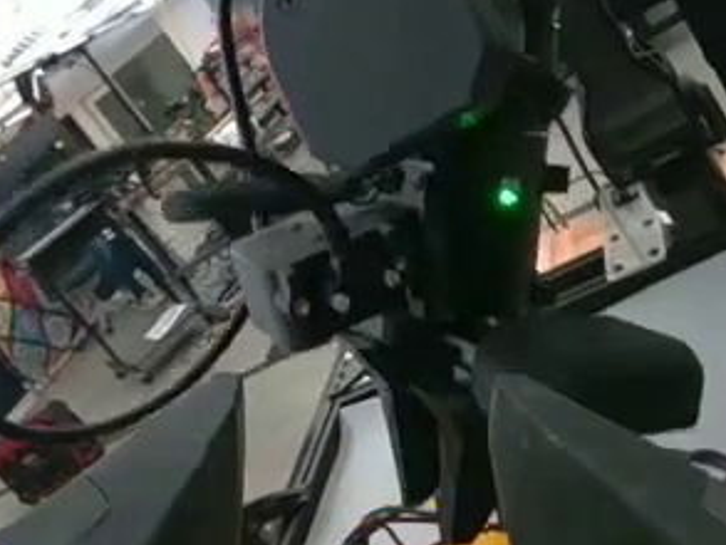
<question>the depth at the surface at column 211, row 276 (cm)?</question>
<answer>That's 444 cm.</answer>
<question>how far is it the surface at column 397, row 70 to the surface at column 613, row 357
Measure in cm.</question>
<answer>~11 cm</answer>
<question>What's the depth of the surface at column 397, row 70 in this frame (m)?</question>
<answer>Roughly 0.21 m from the viewpoint.</answer>
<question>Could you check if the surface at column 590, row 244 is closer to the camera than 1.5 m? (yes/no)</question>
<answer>Yes.</answer>
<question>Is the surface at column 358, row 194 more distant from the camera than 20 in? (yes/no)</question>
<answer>No.</answer>
